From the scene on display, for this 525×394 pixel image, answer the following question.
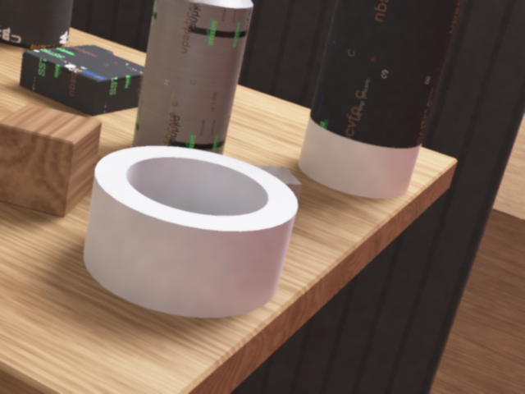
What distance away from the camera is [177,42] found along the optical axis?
1.792 feet

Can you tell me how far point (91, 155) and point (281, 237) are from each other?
0.144 metres

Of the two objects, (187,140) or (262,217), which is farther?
(187,140)

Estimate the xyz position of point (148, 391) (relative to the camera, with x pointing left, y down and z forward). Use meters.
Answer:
(0.047, 0.081, 0.345)

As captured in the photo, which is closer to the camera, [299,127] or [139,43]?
[299,127]

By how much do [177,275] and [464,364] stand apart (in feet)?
6.478

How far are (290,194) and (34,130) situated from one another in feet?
0.482

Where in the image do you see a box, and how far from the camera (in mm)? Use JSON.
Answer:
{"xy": [83, 78], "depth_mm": 645}

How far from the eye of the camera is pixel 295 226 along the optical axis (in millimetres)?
535

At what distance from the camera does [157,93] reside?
1.849ft

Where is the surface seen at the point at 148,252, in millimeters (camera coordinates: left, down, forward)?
(54, 26, 396)

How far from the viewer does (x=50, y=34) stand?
0.793 m

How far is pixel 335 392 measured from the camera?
1192 mm

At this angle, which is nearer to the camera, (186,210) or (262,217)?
(262,217)

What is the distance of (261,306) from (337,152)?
0.668 feet

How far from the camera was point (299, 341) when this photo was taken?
1.197 meters

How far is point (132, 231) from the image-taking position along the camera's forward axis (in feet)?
1.301

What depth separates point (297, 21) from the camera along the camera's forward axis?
107.6 cm
